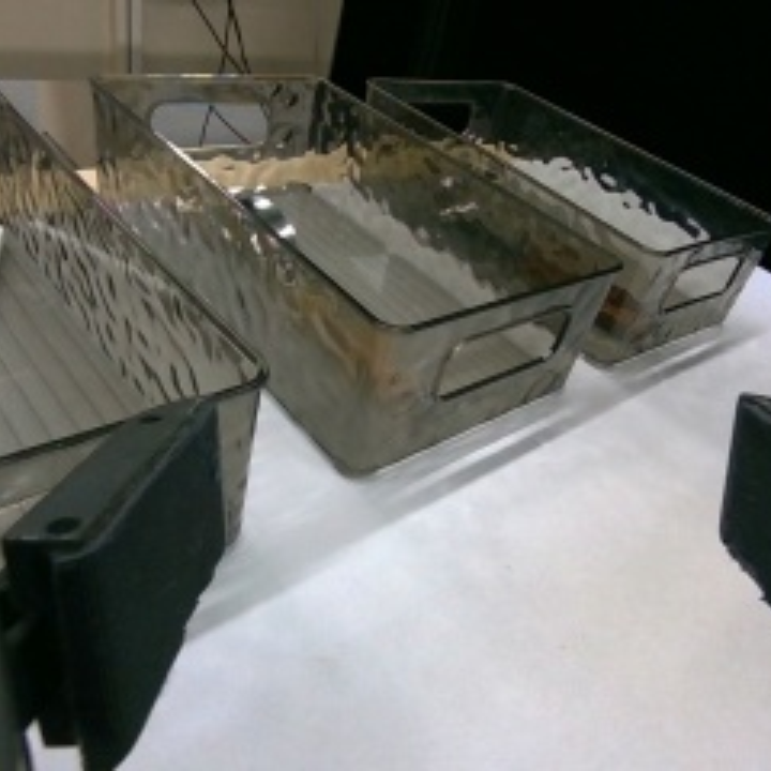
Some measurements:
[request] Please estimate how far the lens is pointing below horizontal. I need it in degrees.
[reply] 36 deg
